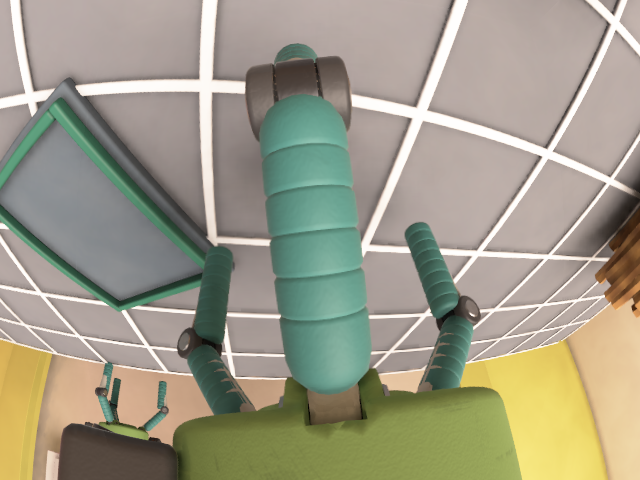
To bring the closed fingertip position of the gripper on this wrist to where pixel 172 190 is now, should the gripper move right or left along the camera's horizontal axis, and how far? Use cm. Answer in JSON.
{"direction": "left", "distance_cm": 8.0}

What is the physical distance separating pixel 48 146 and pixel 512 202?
0.949 ft

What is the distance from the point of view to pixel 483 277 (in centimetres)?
26.5

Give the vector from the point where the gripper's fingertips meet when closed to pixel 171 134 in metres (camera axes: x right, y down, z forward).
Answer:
(-0.070, -0.033, 0.003)

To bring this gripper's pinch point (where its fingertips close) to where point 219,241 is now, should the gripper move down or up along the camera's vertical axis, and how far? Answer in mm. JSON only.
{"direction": "down", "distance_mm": 20}

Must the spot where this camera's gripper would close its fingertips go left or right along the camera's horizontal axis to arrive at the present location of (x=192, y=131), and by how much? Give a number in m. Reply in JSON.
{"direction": "left", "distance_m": 0.058}

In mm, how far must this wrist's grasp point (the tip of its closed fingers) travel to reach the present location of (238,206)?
62

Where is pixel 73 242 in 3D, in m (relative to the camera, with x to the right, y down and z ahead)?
(-0.172, 0.002, 0.169)

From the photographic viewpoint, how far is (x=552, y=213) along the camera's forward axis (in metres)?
0.205

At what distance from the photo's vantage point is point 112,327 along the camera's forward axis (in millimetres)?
281

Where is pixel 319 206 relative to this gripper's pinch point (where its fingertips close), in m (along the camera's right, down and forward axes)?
(0.003, 0.014, -0.091)

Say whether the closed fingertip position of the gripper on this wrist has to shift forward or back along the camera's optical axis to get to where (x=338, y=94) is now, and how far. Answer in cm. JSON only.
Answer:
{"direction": "back", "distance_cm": 8.9}

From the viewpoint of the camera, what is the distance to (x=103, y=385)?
13.24 inches

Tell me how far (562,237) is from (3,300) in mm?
619

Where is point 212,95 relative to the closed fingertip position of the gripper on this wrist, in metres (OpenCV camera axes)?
(-0.045, -0.046, -0.008)

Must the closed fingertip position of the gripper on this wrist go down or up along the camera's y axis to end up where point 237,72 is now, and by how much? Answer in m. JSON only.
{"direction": "up", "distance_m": 0.053}

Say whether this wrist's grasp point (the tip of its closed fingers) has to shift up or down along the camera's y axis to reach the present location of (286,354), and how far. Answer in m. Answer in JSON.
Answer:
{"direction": "down", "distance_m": 0.036}

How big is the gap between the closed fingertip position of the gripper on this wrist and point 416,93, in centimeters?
7.0

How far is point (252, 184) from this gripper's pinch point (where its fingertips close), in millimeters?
48

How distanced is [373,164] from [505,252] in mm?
158
